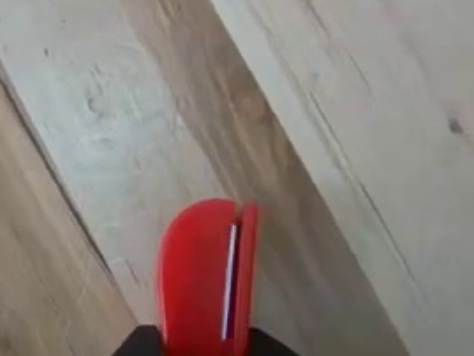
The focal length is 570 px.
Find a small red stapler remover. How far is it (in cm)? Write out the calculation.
Pixel: (203, 305)
Edge pixels: (159, 309), (249, 316)
Span in pixels = √((249 − 159)² + (316 − 309)²) = 90 px
Actual span ≈ 1.5 cm
Distance from the camera = focal length × actual span ÷ span in pixels = 570 × 1.5 ÷ 90 = 9.5 cm
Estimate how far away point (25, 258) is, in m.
0.115
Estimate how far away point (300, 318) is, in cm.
11.3
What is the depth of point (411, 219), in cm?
11.4
